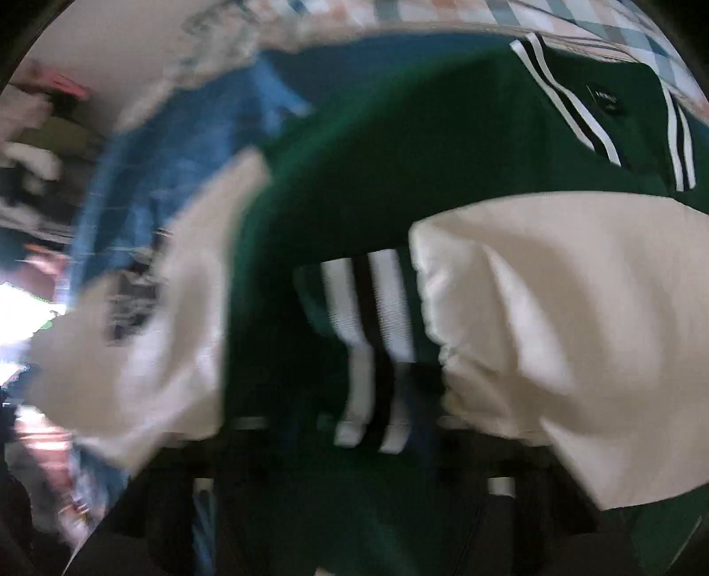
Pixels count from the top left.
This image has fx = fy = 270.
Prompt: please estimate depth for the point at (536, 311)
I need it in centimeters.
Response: Approx. 8.9cm.

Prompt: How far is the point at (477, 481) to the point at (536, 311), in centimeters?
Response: Approx. 6.7cm.

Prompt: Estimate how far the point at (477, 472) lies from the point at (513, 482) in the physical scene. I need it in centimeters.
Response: Approx. 1.2cm.

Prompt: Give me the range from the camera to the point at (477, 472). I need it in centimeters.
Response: Approx. 6.1cm.

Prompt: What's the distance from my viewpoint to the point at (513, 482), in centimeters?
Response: Approx. 5.4cm.

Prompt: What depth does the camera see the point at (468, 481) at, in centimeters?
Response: Approx. 6.0cm.

